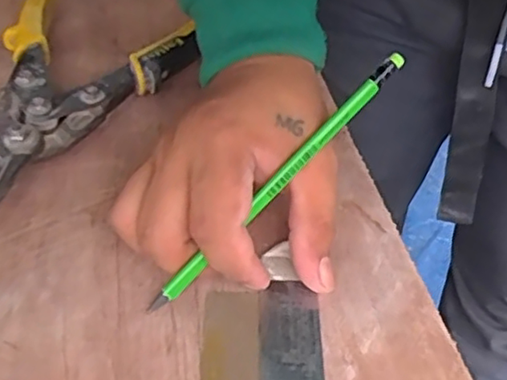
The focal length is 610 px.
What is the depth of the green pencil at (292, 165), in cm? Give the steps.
Edge pixels: (402, 54), (150, 311)
Actual span parallel to the image plane ≈ 16.8 cm
Span in the image = √((402 - 150)² + (311 - 54)²) = 360 px
Distance from the camera = focal length · actual span / span in the image = 610 · 16.8 / 360 = 28.5 cm
